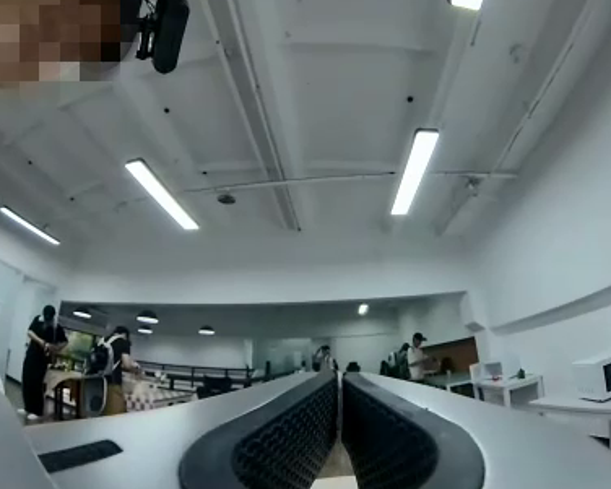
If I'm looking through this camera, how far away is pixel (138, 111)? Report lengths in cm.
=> 233.9 cm
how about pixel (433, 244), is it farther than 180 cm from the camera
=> Yes
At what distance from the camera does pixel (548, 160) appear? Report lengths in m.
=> 1.774 m
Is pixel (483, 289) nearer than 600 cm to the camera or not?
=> Yes
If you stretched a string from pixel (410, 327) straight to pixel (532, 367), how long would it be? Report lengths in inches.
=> 150.5 in
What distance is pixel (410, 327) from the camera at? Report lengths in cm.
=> 580.1 cm
